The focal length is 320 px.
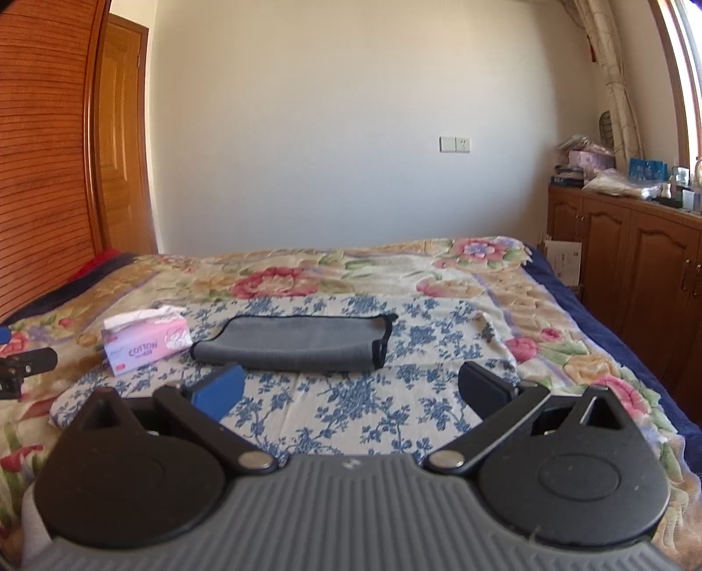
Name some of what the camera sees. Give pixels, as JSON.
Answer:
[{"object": "folded grey towel", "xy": [299, 345]}]

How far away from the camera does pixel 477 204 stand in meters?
1.720

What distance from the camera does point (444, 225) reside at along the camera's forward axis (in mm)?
1785

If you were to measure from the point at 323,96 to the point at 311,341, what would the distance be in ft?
5.210

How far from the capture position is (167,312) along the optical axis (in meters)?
0.479

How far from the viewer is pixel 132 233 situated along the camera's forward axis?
5.585 ft

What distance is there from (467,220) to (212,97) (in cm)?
171.8

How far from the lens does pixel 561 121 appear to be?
146.6 cm

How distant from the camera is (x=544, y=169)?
5.217 ft

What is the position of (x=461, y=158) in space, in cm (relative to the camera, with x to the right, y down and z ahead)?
(60.9, -71.8, 164.5)

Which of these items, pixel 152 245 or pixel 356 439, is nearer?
pixel 356 439

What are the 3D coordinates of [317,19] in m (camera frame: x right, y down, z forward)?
(-0.204, -1.568, 1.415)

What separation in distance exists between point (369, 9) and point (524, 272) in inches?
67.07

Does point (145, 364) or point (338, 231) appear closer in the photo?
point (145, 364)

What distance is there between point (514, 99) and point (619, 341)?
160.3cm

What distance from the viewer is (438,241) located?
108.7 cm

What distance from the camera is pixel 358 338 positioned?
50.7 cm

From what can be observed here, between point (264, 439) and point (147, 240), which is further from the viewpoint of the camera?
point (147, 240)
